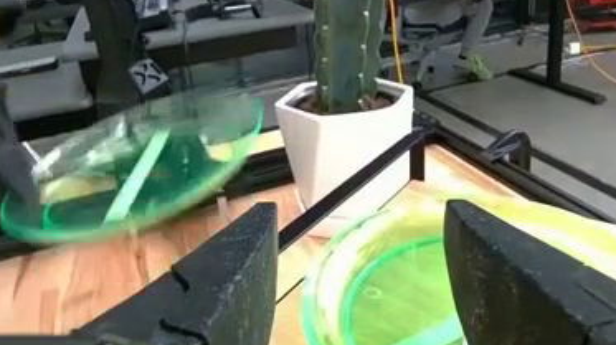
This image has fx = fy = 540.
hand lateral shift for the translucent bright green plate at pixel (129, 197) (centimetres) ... 13 left
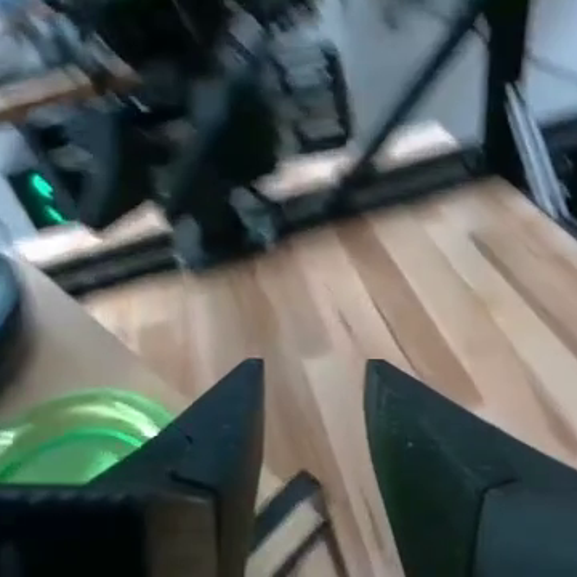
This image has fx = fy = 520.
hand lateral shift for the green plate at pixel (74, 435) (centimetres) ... 12 left
